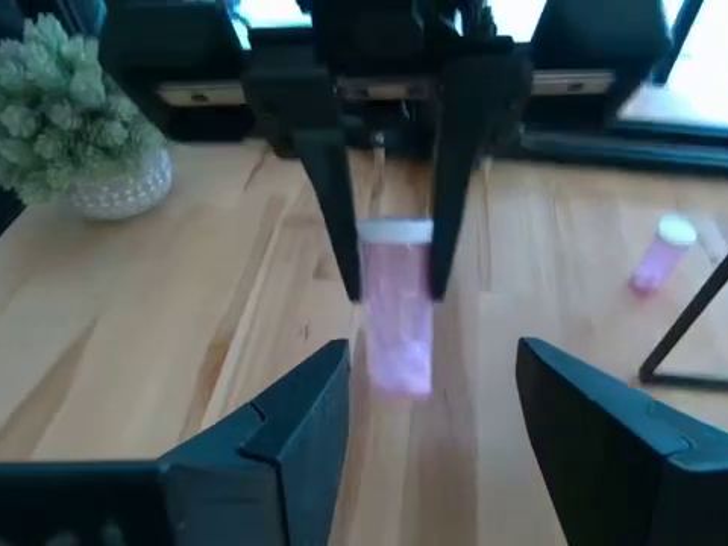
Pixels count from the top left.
<question>In terms of distance from the camera, does point [605, 140] exceed point [129, 141]?</question>
<answer>Yes.</answer>
<question>camera to point [288, 47] distance pls
Use centimetres.</question>
<answer>The depth at point [288, 47] is 15.7 cm.</answer>
<question>Compute the norm of the vector from point [197, 70] to point [288, 47]. Use centimetres.</question>
<answer>distance from point [197, 70] to point [288, 47] is roughly 2.9 cm</answer>
<question>point [40, 226] further from lens than point [197, 70]</question>
<answer>Yes.</answer>
